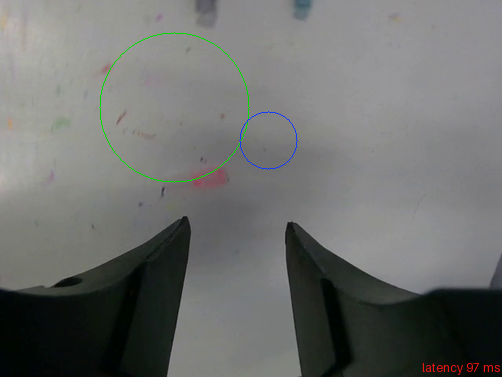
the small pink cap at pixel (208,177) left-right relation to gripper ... left
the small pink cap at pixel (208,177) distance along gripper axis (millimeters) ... 60
